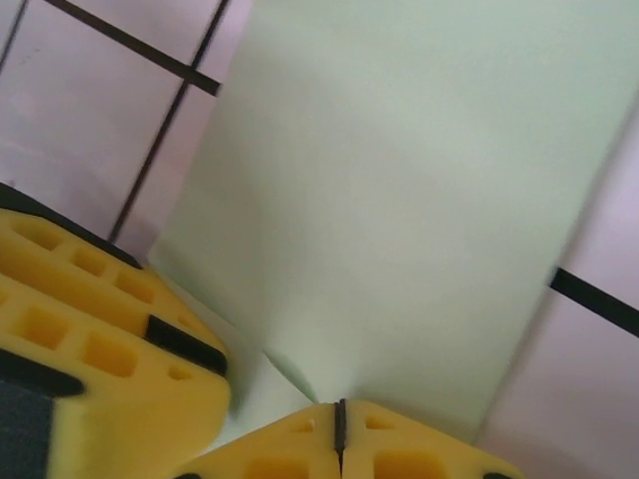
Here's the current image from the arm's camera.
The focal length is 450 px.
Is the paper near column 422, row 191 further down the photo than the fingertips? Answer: no
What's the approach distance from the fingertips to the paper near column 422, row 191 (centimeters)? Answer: 2.3 centimeters
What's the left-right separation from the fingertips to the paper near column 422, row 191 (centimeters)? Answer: right: 1.7 centimeters
